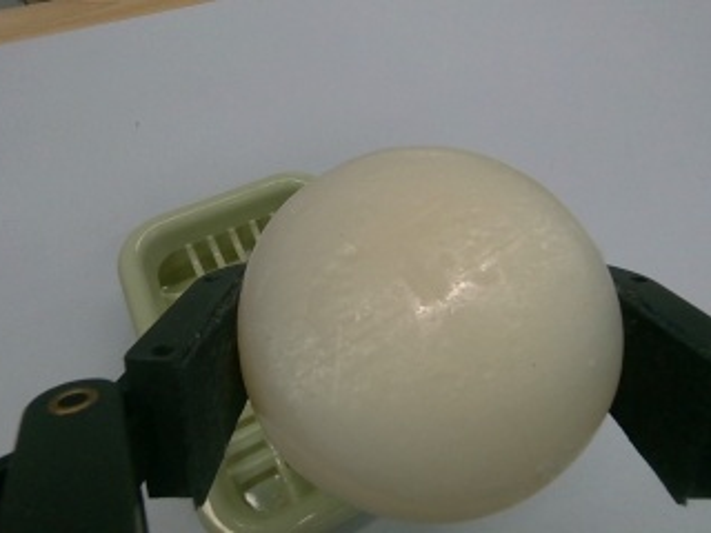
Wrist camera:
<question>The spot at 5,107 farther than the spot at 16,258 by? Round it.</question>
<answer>4cm</answer>
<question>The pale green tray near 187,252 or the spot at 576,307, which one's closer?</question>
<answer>The spot at 576,307</answer>
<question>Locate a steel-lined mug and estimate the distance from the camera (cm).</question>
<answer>No steel-lined mug in view, so I can't say.</answer>
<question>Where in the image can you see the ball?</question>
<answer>429,334</answer>
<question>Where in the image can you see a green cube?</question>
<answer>I can't find the green cube in this picture.</answer>
